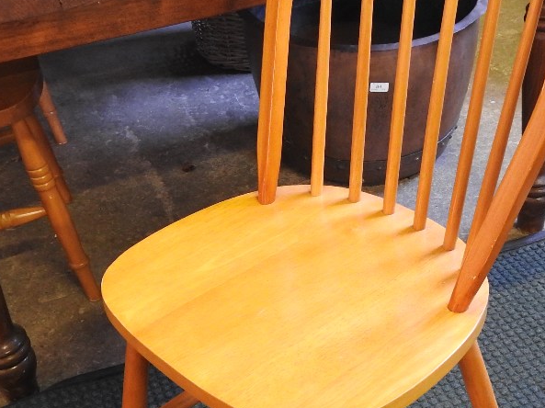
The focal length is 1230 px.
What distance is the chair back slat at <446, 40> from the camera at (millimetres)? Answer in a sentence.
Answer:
In camera coordinates, the chair back slat at <446, 40> has a depth of 1444 mm.
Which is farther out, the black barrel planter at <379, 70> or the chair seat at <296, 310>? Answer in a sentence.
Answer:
Seen from the camera, of the black barrel planter at <379, 70> and the chair seat at <296, 310> the further one is the black barrel planter.
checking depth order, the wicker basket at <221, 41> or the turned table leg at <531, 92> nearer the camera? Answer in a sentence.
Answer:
Of the wicker basket at <221, 41> and the turned table leg at <531, 92>, the lower depth value goes to the turned table leg.
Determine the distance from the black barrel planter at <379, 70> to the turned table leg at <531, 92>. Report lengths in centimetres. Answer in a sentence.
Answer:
Going straight from the black barrel planter at <379, 70> to the turned table leg at <531, 92> covers 27.1 cm.
